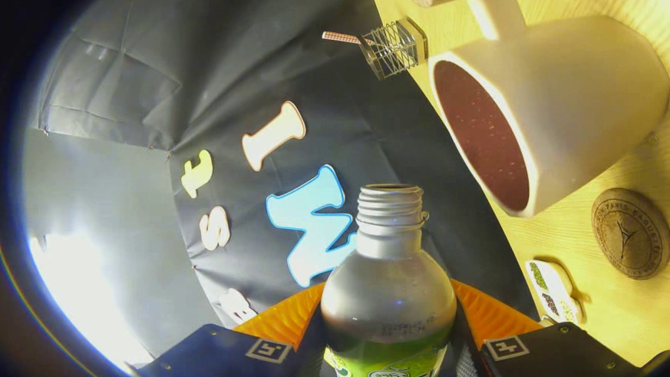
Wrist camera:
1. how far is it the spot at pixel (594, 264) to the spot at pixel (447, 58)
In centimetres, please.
Roughly 27cm in a straight line.
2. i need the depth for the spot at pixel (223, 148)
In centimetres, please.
The depth is 100cm.
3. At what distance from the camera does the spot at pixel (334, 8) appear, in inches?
26in, roughly.
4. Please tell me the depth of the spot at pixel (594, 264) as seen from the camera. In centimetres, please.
The camera is 14cm from the spot at pixel (594, 264).
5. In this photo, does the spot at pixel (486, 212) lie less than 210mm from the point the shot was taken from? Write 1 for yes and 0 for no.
0
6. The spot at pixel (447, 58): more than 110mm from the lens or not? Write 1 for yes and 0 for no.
0
